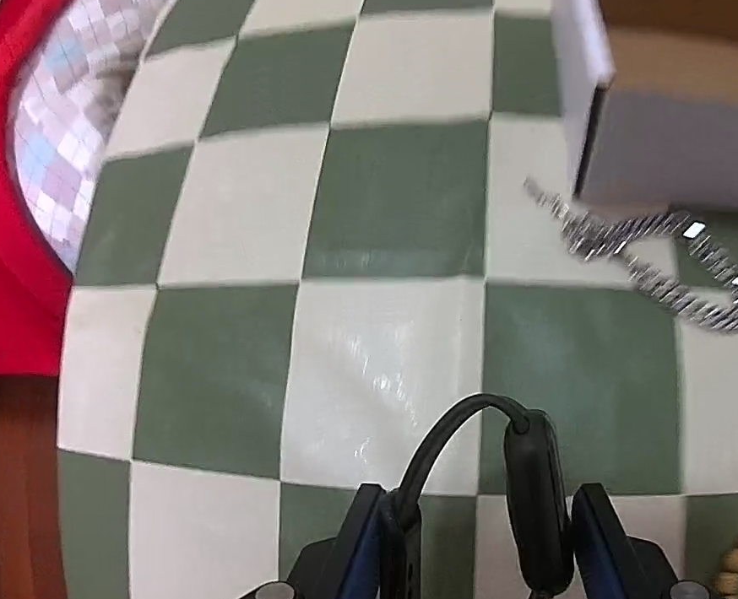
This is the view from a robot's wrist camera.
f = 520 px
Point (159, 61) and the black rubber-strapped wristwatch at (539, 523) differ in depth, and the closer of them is the black rubber-strapped wristwatch at (539, 523).
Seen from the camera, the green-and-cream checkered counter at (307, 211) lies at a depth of 222 millimeters.
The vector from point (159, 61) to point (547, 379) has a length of 300 millimeters.
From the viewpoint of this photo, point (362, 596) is 86 millimeters away.
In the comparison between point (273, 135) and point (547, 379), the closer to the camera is point (547, 379).
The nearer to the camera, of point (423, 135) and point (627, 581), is point (627, 581).
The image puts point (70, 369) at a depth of 229 millimeters.
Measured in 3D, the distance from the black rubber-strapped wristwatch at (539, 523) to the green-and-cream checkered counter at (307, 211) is 164 millimeters.
